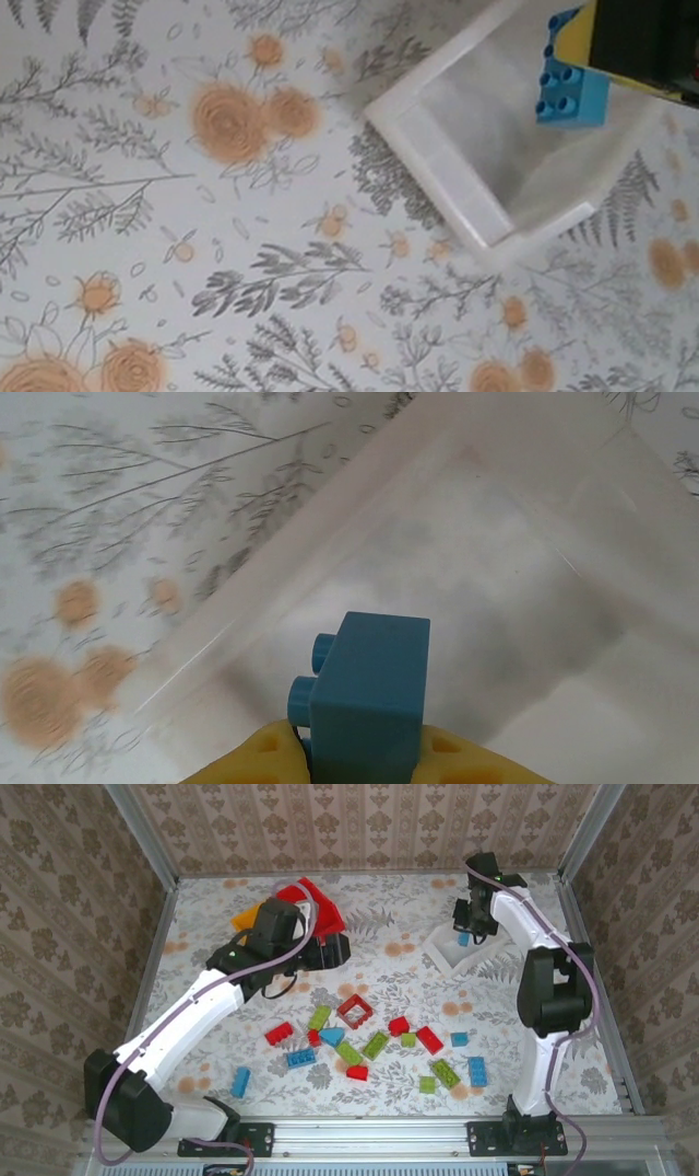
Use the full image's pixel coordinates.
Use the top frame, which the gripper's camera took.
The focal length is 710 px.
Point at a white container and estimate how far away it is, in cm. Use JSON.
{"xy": [478, 140], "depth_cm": 46.7}
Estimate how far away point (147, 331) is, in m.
0.327
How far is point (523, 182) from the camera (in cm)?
47.9
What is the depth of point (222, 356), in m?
0.341
